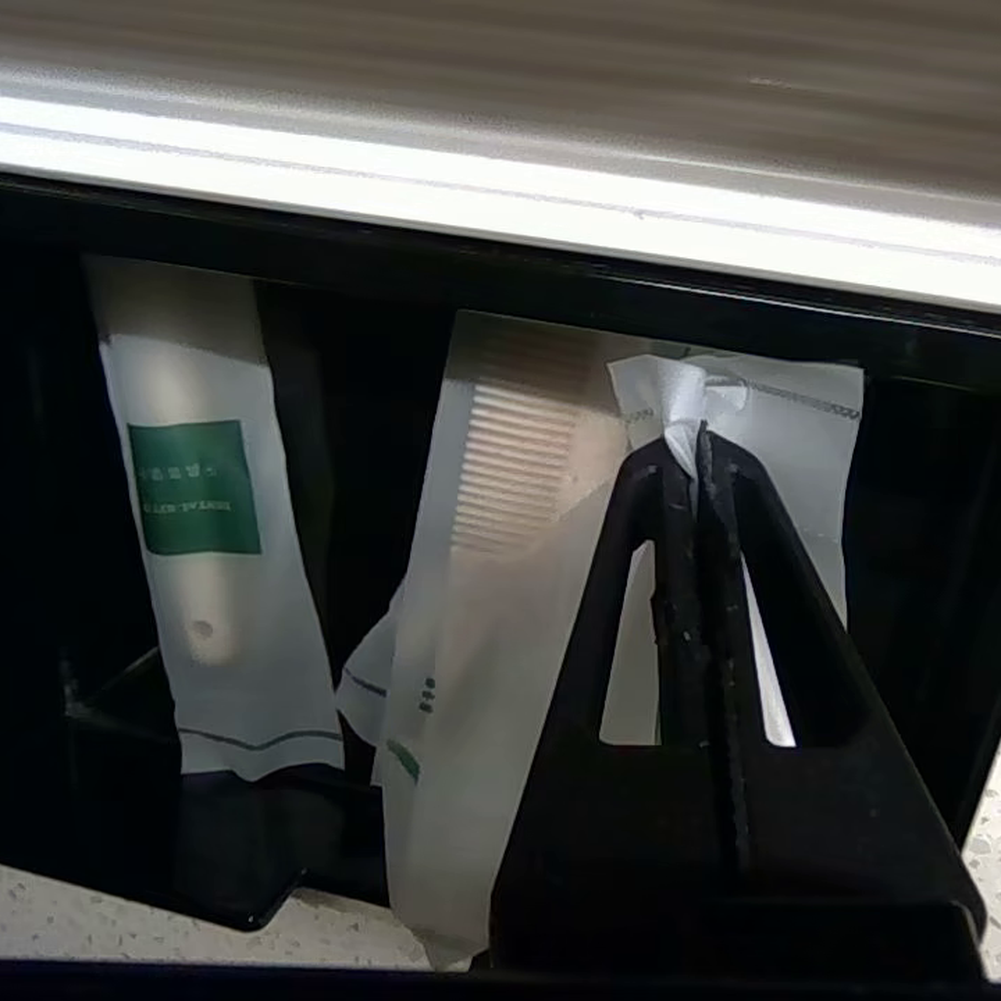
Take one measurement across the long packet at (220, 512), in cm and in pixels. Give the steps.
Real span ≈ 3.2 cm
Edge pixels: (139, 528), (289, 499)
Span in pixels = √((289 - 139)² + (528 - 499)²) = 153 px
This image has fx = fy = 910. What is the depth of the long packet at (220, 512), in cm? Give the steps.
Distance from the camera = focal length · real span / span in pixels = 910 · 3.2 / 153 = 19.0 cm
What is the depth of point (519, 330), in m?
0.146
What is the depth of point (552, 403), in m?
0.151
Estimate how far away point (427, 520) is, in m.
0.163
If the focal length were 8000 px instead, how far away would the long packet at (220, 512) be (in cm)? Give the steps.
Distance from the camera = focal length · real span / span in pixels = 8000 · 3.2 / 153 = 167.3 cm
